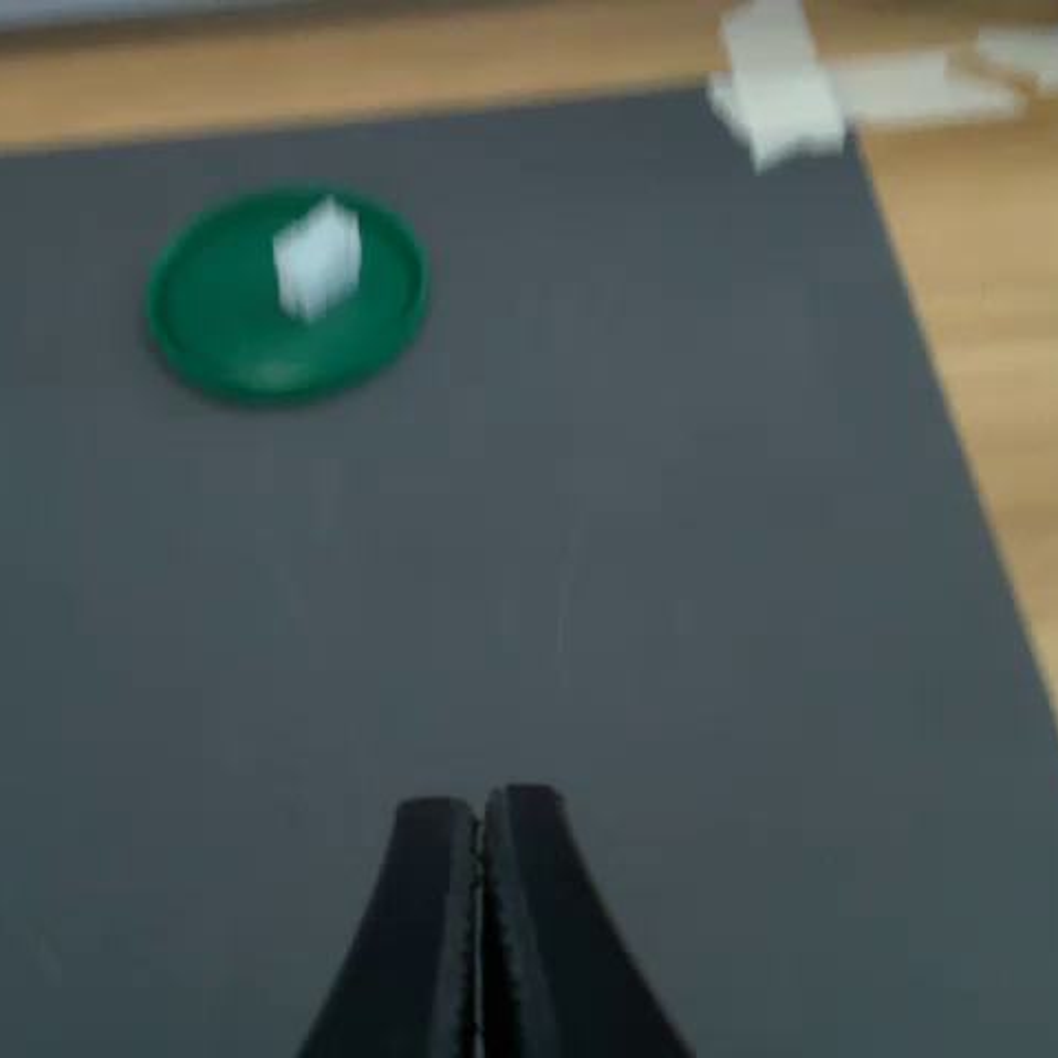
will need to grip the round dark-green plastic lid @ column 221, row 325, how wide is it
(in cm) A rough figure will do. About 9 cm.
The round dark-green plastic lid @ column 221, row 325 — depth in cm? A rough figure will do. About 42 cm.
